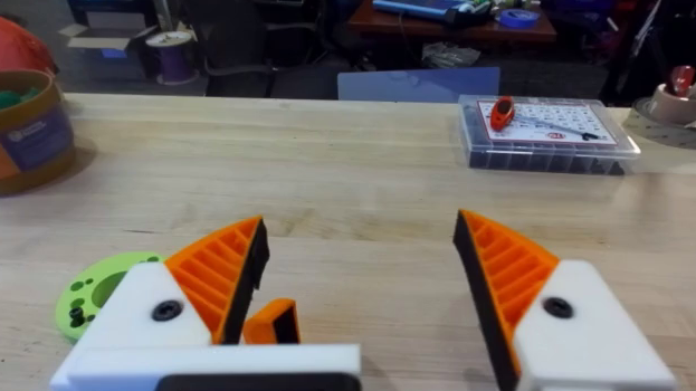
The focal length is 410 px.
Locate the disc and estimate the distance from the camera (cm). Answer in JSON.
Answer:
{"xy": [101, 288], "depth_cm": 34.0}

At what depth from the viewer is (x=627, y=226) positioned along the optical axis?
41.7 centimetres

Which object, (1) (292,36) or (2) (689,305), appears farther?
(1) (292,36)

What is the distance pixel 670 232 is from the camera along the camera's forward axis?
409 millimetres

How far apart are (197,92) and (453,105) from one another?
9.282ft

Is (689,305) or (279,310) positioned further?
(689,305)

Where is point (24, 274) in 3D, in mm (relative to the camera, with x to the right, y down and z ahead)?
(-290, 71, 372)

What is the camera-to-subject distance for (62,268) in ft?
1.234

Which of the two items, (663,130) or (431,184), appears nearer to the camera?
(431,184)

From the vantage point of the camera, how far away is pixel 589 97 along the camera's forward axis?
2.683m

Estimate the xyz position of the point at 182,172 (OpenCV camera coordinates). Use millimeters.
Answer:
(-199, -28, 497)

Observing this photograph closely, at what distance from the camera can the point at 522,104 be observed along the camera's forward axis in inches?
21.26

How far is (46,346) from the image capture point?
1.031ft

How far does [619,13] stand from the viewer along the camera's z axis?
9.473ft

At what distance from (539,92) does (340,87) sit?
183.9cm

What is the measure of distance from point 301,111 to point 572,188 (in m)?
0.385

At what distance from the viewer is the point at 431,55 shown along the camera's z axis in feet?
7.163

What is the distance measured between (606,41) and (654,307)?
3.501 m
